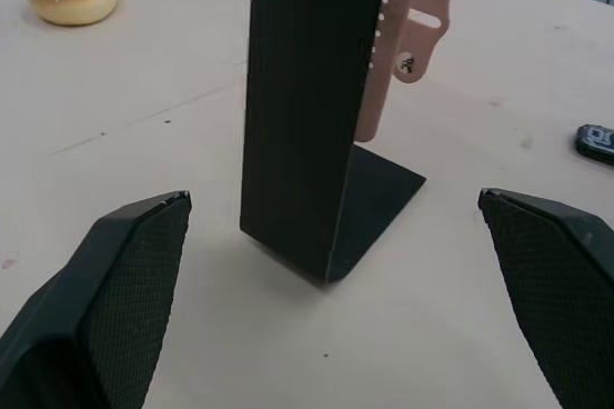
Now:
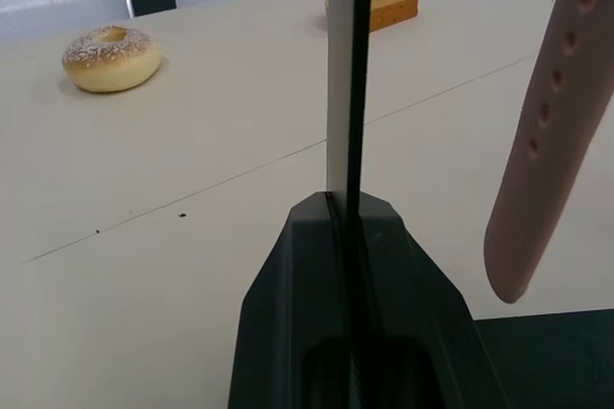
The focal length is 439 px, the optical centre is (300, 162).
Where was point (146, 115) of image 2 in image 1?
[115, 46]
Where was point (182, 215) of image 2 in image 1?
[167, 121]
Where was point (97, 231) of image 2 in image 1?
[102, 134]
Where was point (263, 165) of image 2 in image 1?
[225, 88]
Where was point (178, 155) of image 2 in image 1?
[153, 79]
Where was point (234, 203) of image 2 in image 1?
[207, 114]
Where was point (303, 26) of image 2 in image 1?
out of view
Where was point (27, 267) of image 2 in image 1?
[55, 157]
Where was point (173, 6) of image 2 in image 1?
out of view
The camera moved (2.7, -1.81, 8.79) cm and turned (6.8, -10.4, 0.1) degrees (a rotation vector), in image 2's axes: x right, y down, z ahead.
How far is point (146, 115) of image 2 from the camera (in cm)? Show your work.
Match in image 1: (115, 46)
Lens distortion: small
With the camera's turn undone = (115, 46) rotated by (-6.8, 10.4, -0.1) degrees = (206, 105)
Shift in x = 206 − 146 = 60 px
Pixels from centre = 206 − 300 = -94 px
Depth = (focal length × move right − pixels from centre × move ahead) / shift = (439 × 2.7 − (-94) × 8.79) / 60 = (1185.3 − (-826.26)) / 60 = 2011.56 / 60 = 33.5 cm
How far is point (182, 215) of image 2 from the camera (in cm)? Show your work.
Match in image 1: (167, 121)
Lens distortion: small
With the camera's turn undone = (167, 121) rotated by (-6.8, 10.4, -0.1) degrees = (251, 174)
Shift in x = 251 − 182 = 69 px
Pixels from centre = 251 − 300 = -49 px
Depth = (focal length × move right − pixels from centre × move ahead) / shift = (439 × 2.7 − (-49) × 8.79) / 69 = (1185.3 − (-430.71)) / 69 = 1616.01 / 69 = 23.4 cm
